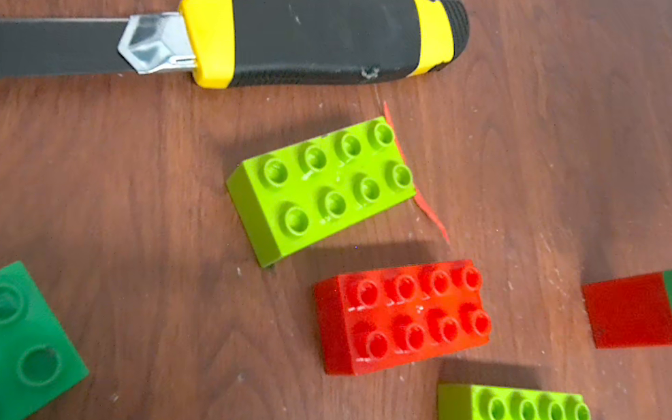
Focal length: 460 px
Q1. Say the depth of the red brick at <405, 317>. Report lengths in cm.
A1. 15.9 centimetres

Q2. What's farther from the viewpoint: the utility knife at <313, 35> or point <472, 49>?
A2. Point <472, 49>

Q3. Determine whether point <231, 63> or point <431, 156> is closer to the camera.
A3. Point <231, 63>

